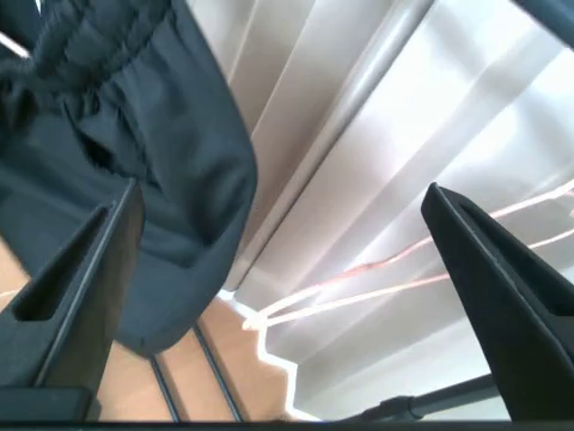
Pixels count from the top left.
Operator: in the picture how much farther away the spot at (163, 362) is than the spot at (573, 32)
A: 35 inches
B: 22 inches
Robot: A
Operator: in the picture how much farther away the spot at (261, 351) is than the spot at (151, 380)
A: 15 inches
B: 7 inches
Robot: B
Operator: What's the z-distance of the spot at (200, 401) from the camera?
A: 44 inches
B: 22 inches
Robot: A
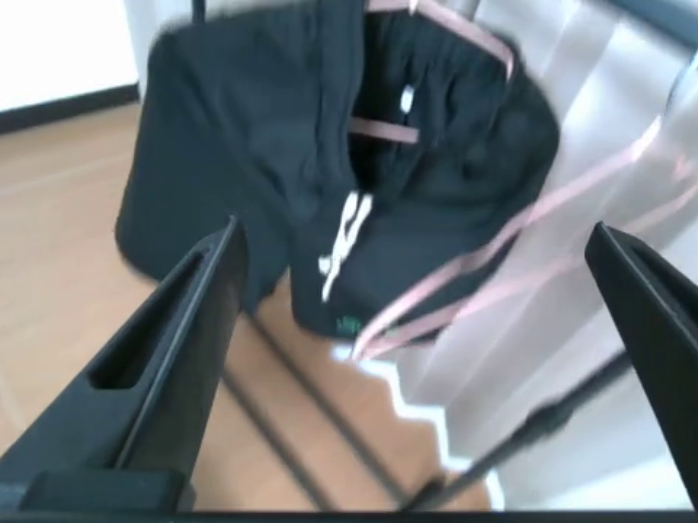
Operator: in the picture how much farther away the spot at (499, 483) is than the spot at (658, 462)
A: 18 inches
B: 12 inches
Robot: A
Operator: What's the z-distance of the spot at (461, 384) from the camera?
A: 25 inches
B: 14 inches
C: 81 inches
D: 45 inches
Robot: D
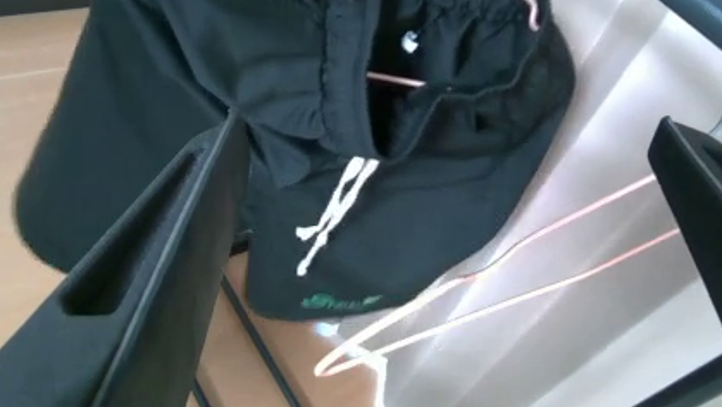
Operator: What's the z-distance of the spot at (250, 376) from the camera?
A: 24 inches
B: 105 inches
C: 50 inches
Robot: C
